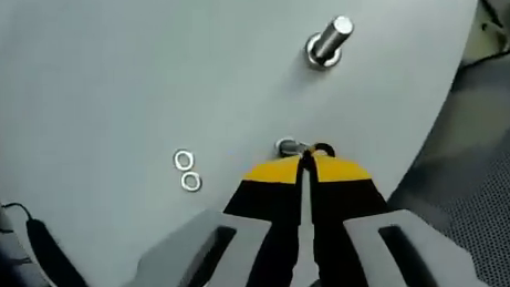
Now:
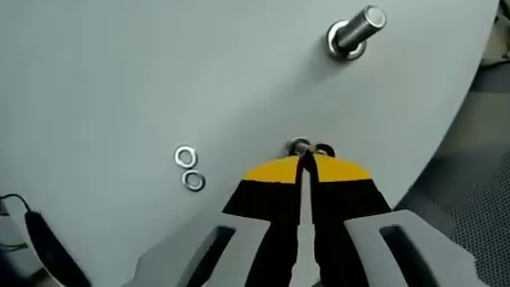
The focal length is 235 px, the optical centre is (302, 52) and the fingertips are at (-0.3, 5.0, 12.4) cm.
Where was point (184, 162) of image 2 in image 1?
[182, 165]
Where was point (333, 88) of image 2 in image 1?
[316, 94]
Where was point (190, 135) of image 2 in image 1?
[188, 140]
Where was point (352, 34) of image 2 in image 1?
[326, 44]
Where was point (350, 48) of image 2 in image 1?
[326, 57]
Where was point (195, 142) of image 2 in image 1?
[191, 146]
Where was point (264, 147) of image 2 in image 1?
[256, 149]
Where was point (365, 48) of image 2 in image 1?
[341, 56]
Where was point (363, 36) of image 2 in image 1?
[336, 44]
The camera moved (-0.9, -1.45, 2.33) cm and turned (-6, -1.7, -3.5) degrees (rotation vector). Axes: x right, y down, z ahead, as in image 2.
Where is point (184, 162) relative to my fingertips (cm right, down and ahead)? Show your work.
In image 1: (182, 165)
Lens distortion: large, but it has little effect on this depth
Without the rotation = (182, 165) rotated by (6, 1.7, 3.5) degrees = (190, 128)
Disparity in y = 128 - 162 = -34 px
Pixels from centre = 128 - 52 = 76 px
Depth = (focal length * move down - pixels from centre * move ahead) / disparity = (235 * (-1.45) - 76 * 2.33) / (-34) = (-340.75 - 177.08) / (-34) = -517.83 / (-34) = 15.2 cm
Right of the camera ≈ -9.2 cm
Down from the camera ≈ 8.6 cm
From the fingertips = (right, down, depth) - fingertips = (-9.2, 8.6, 15.2) - (-0.3, 5.0, 12.4) = (-8.9, 3.6, 2.8) cm
Between the fingers? no
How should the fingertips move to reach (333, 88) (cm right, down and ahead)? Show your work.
In image 1: (316, 94)
Lens distortion: small
Without the rotation = (316, 94) rotated by (6, 1.7, 3.5) degrees = (321, 70)
Disparity in y = 70 - 88 = -18 px
Pixels from centre = 70 - 52 = 18 px
Depth = (focal length * move down - pixels from centre * move ahead) / disparity = (235 * (-1.45) - 18 * 2.33) / (-18) = (-340.75 - 41.94) / (-18) = -382.69 / (-18) = 21.3 cm
Right of the camera = (x - centre x) * depth / focal length = (333 - 302) * 21.3 / 235 = 2.8 cm
Down from the camera = (y - centre y) * depth / focal length = (88 - 52) * 21.3 / 235 = 3.3 cm
From the fingertips = (right, down, depth) - fingertips = (2.8, 3.3, 21.3) - (-0.3, 5.0, 12.4) = (3.1, -1.7, 8.9) cm
Between the fingers? no
